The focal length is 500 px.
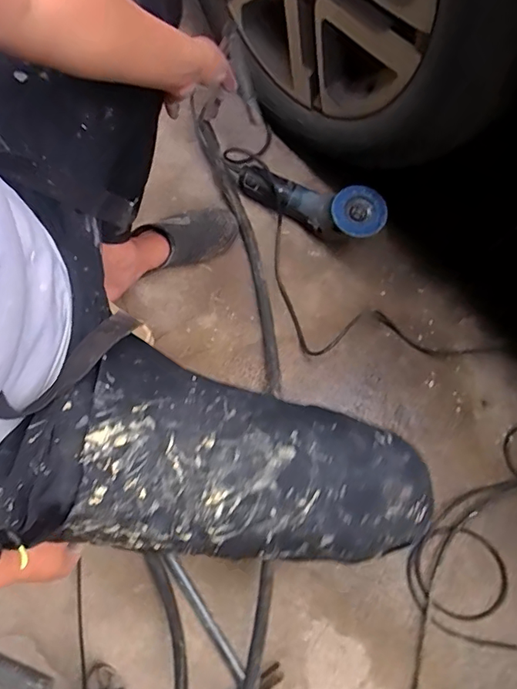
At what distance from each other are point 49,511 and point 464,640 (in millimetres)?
780

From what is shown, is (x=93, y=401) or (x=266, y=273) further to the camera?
(x=266, y=273)

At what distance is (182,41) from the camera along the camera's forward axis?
53.9 centimetres

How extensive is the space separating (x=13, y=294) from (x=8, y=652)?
0.75 meters

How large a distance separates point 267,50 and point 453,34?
0.34m

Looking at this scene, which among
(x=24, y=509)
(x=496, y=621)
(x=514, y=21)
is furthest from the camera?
(x=496, y=621)

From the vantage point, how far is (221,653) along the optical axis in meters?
0.82

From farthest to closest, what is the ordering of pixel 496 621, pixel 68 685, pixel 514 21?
pixel 496 621 → pixel 68 685 → pixel 514 21

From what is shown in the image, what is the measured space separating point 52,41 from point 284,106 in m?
0.54

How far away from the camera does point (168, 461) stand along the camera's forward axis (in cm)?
40.3

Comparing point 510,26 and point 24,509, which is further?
point 510,26

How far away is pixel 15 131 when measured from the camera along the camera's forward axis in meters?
0.48

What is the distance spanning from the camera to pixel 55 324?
1.363ft

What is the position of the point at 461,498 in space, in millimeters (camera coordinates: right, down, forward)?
(342, 263, 900)

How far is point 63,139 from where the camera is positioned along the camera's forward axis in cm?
50.6

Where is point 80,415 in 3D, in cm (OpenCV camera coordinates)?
(-15.0, 5.9, 40.1)

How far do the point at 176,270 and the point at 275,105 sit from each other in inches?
13.49

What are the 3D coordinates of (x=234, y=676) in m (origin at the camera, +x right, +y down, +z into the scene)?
(-0.043, 0.535, 0.809)

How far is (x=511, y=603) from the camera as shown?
2.913ft

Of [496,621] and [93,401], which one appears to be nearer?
[93,401]

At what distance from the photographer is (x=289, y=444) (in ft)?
1.41

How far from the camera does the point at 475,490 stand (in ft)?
2.96

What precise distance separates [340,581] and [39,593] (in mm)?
515
